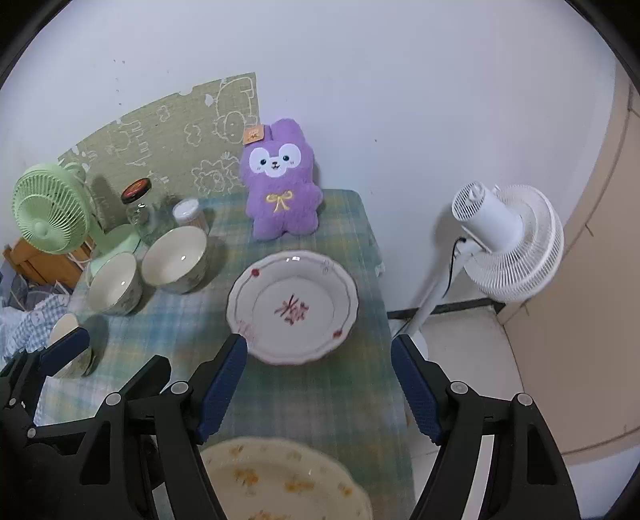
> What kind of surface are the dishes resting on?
They are on a table covered with a checked cloth.
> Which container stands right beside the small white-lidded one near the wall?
A clear glass jar
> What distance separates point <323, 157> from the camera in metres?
Approximately 0.480 m
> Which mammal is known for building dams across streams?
The beaver
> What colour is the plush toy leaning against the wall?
Purple
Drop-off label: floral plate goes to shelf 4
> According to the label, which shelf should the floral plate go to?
Shelf 4
